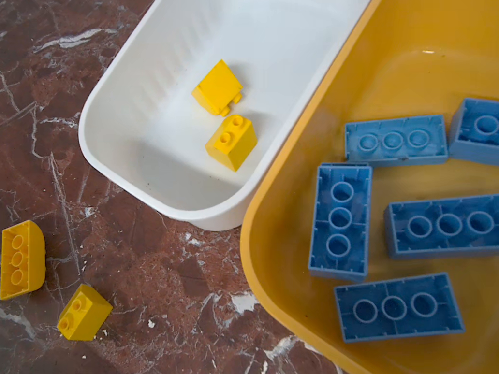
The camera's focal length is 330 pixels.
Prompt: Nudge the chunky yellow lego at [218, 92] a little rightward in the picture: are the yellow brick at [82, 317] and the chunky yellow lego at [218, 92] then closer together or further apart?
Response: Further apart.

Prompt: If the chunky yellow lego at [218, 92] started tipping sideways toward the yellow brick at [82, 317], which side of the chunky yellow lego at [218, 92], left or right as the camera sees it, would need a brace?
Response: Left.

